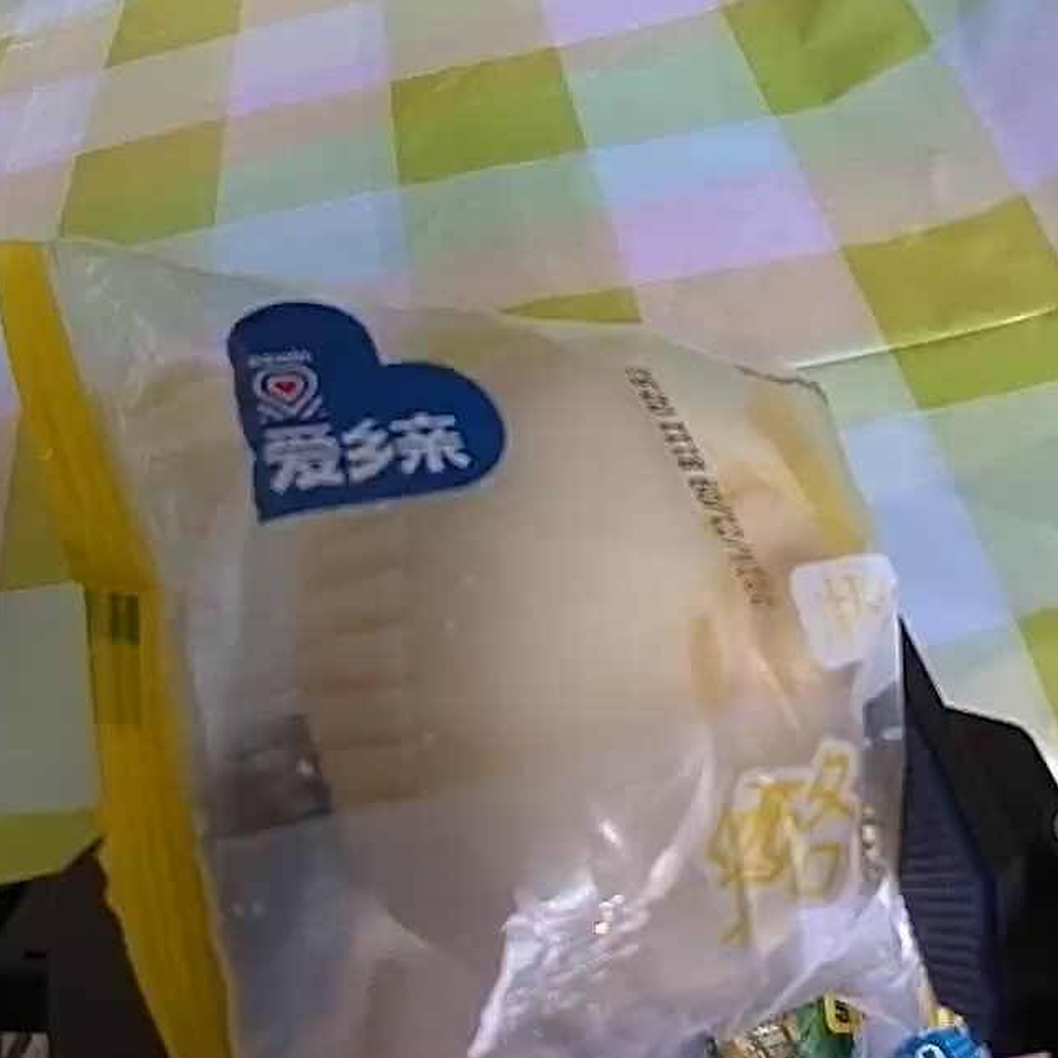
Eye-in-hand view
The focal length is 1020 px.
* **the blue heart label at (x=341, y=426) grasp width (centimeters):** 2
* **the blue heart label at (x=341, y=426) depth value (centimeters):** 8
